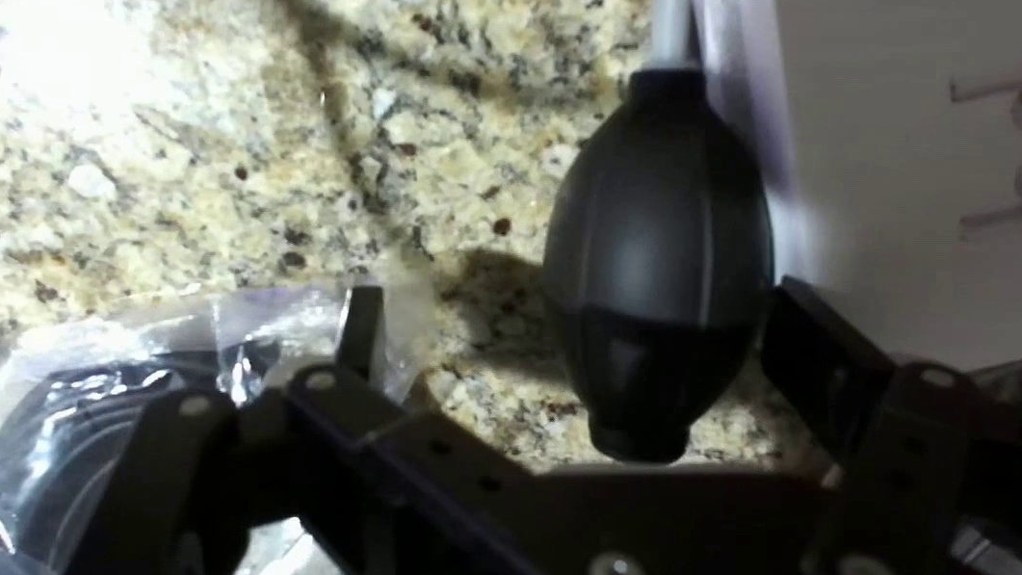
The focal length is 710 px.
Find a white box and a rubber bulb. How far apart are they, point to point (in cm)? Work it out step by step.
White box: at (895, 148), depth ≈ 15.1 cm
Rubber bulb: at (660, 254), depth ≈ 14.7 cm
Offset in the image plane ≈ 5.6 cm
Depth offset = 15.1 - 14.7 = 0.4 cm
Straight-line distance = √(offset in the image plane² + depth offset²) = √(5.6² + 0.4²) = 5.6 cm
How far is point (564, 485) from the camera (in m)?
0.082
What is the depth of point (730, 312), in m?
0.148
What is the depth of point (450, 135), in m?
0.197
